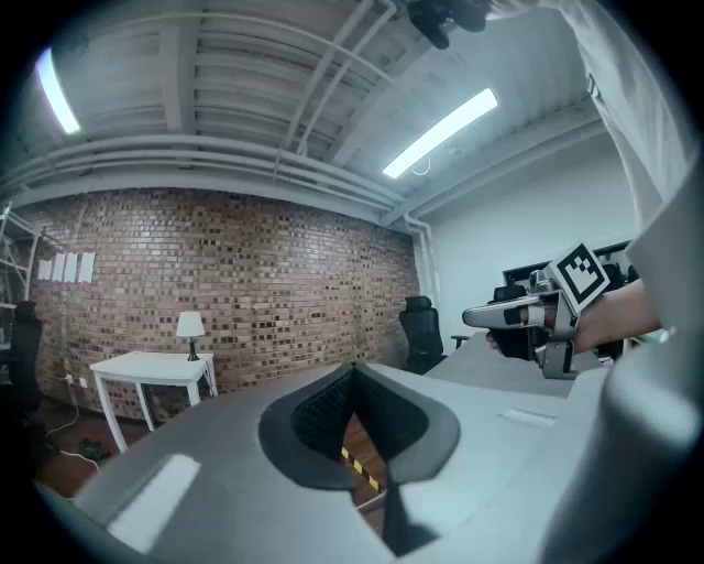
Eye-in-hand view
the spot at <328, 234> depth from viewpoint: 2.0 m
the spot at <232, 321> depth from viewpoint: 1.3 m
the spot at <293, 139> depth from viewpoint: 1.4 m
